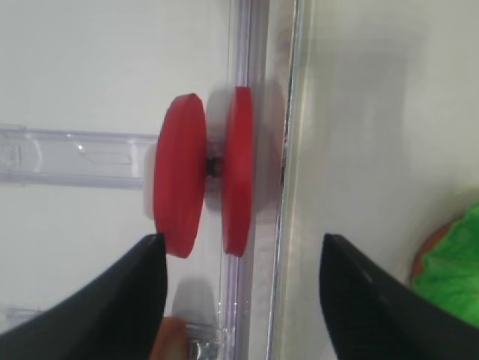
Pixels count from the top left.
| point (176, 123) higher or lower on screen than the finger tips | higher |
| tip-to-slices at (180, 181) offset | 26 millimeters left / 7 millimeters up / 39 millimeters forward |
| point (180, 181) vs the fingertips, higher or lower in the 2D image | higher |
